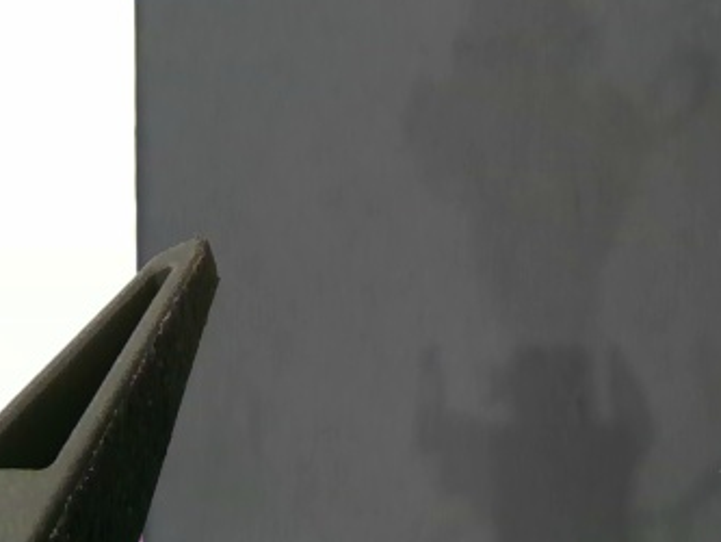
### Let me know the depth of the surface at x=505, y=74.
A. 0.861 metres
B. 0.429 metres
B

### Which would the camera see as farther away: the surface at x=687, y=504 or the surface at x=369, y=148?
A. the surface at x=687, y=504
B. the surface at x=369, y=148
B

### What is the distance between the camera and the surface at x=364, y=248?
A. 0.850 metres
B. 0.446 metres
B

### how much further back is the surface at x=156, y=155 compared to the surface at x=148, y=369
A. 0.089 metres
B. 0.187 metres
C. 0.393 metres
C

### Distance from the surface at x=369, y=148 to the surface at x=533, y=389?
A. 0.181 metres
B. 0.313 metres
A

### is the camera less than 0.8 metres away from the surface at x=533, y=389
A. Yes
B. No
A

